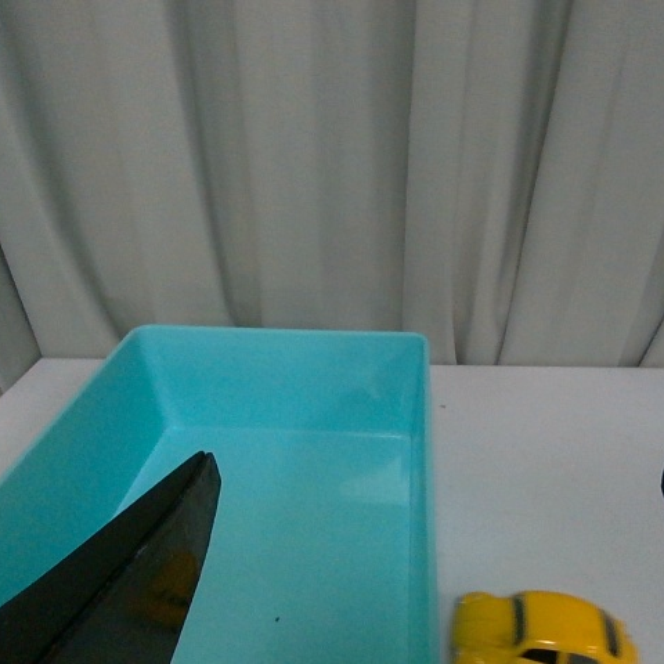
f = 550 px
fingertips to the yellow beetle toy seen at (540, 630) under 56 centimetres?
Yes
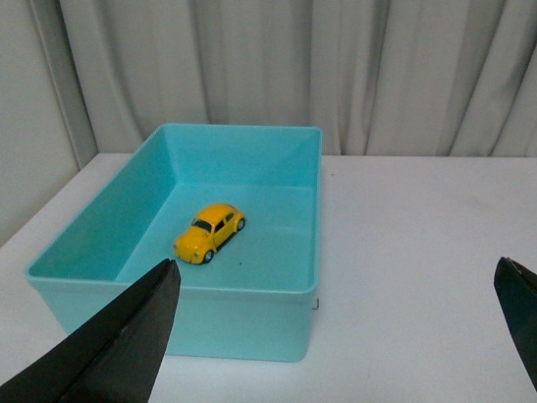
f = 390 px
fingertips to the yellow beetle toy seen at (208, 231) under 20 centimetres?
No
